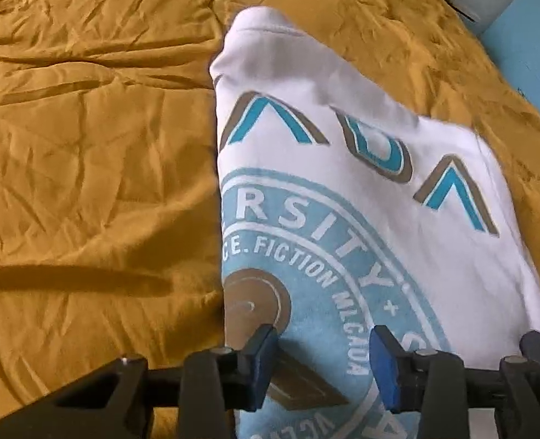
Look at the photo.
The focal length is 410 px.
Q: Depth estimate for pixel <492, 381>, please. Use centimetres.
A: It's roughly 8.1 centimetres from the lens.
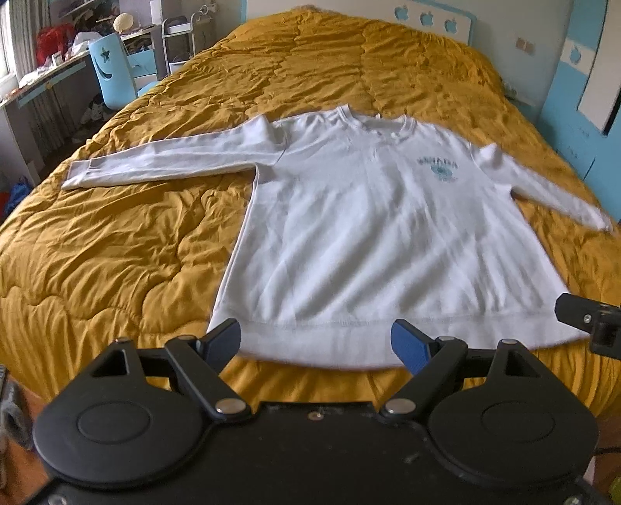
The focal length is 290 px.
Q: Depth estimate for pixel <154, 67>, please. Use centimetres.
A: It's roughly 130.7 centimetres from the lens.
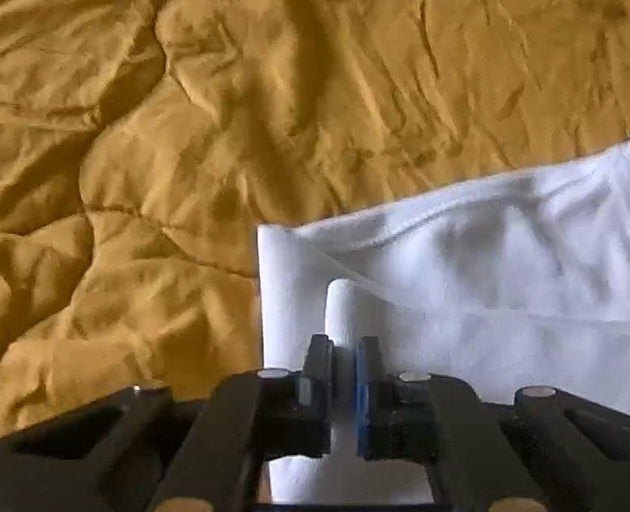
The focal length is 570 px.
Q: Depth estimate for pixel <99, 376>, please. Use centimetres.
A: It's roughly 16.7 centimetres from the lens.
